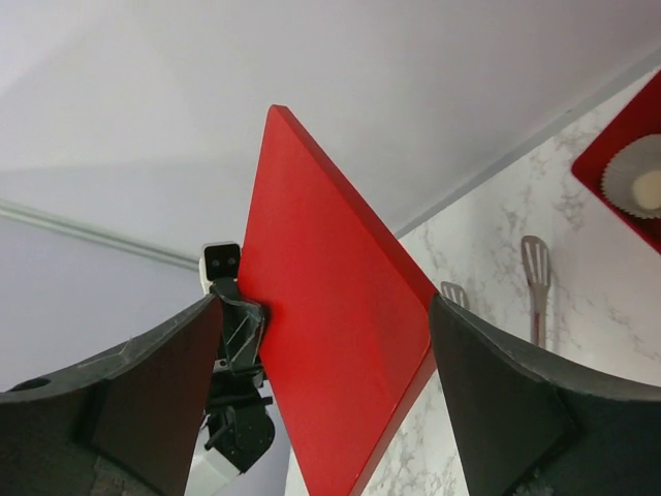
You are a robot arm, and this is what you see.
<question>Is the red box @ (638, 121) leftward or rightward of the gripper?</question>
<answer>Right.</answer>
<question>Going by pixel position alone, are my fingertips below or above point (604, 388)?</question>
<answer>Above.</answer>
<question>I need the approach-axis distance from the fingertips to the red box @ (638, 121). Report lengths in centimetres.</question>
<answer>23.2 cm.</answer>
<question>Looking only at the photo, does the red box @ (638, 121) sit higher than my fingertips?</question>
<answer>Yes.</answer>
